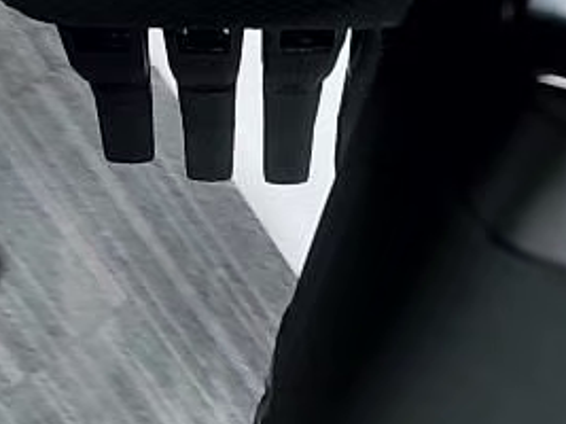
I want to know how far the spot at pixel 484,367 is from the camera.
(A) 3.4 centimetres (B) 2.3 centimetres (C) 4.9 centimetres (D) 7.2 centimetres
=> C
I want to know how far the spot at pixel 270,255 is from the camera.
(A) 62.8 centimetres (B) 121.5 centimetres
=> A
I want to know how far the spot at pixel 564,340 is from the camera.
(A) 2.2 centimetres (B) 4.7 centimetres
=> B
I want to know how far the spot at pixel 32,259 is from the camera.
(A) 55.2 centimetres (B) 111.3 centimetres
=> A
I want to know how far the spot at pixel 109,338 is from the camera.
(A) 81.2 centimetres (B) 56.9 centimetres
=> B
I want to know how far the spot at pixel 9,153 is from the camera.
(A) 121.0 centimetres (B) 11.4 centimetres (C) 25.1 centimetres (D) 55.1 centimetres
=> D
